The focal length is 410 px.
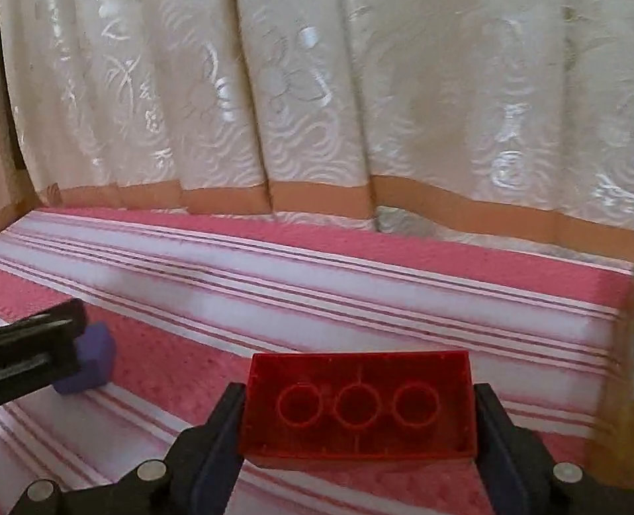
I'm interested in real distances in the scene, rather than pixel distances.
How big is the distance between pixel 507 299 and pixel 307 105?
202 millimetres

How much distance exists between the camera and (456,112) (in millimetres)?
274

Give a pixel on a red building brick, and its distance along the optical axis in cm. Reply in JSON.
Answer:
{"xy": [359, 410], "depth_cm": 9.8}

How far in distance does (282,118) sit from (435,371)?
0.837 ft

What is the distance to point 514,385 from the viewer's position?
189 millimetres

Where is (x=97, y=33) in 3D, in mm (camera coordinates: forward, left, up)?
(320, 224, 226)

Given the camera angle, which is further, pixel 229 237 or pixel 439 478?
pixel 229 237

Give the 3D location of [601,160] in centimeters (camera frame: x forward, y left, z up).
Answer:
(24.8, -21.4, 7.8)

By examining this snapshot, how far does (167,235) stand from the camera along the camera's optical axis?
36.6 centimetres

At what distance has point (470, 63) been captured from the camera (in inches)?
9.73

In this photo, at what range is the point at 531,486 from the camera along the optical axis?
6.1 centimetres

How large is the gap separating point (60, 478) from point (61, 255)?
0.873 ft

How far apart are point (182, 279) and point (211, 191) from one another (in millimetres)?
110

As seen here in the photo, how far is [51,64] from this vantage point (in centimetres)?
34.7

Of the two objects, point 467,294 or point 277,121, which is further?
point 277,121

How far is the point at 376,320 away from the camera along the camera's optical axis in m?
0.244

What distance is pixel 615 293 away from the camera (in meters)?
0.244

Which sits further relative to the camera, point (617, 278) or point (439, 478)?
point (617, 278)
